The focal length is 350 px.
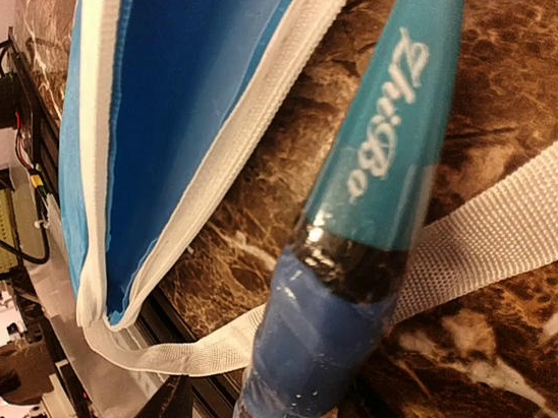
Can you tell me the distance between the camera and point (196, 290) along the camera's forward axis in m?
0.138

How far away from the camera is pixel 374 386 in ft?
0.291

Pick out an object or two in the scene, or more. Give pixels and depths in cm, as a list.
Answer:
- blue handle (325, 347): 5.8 cm

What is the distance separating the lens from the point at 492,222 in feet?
0.198

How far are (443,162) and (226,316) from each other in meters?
0.097

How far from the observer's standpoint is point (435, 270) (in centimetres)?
7.1

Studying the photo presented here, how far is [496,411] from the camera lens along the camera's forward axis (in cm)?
6.4

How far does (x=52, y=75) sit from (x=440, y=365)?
30.8cm

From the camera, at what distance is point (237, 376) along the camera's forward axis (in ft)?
0.440

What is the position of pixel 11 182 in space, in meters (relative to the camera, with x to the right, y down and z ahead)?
(-0.510, -0.053, 0.531)

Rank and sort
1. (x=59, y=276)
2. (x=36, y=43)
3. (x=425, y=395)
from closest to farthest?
1. (x=425, y=395)
2. (x=36, y=43)
3. (x=59, y=276)

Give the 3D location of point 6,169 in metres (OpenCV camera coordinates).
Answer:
(-0.527, -0.080, 0.531)

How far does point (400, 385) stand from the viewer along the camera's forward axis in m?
0.082

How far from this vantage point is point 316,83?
80 millimetres

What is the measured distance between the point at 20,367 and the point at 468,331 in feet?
9.655

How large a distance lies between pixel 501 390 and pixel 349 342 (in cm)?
4.5

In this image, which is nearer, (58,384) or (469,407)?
(469,407)

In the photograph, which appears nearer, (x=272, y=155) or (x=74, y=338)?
(x=272, y=155)
